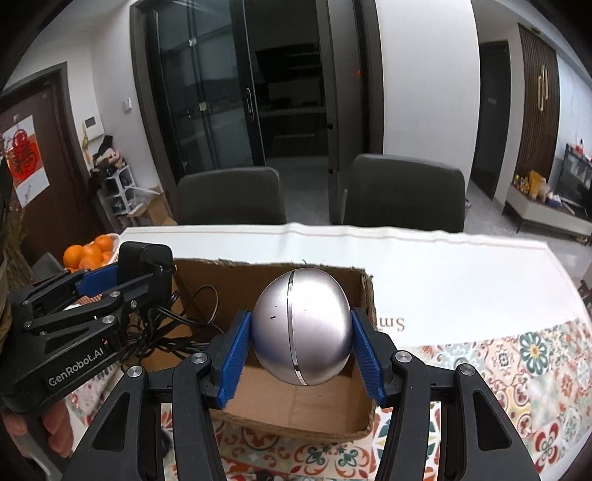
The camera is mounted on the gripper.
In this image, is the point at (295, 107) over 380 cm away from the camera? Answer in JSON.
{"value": false}
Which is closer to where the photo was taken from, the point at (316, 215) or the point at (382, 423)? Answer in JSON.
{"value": "point at (382, 423)"}
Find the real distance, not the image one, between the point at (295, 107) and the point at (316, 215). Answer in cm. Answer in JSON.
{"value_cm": 184.8}
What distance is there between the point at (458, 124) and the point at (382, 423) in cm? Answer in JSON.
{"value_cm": 138.8}
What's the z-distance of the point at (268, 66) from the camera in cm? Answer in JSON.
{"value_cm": 230.0}
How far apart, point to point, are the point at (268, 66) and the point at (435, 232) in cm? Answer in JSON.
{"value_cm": 320.9}
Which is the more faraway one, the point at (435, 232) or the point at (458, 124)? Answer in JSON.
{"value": "point at (458, 124)"}
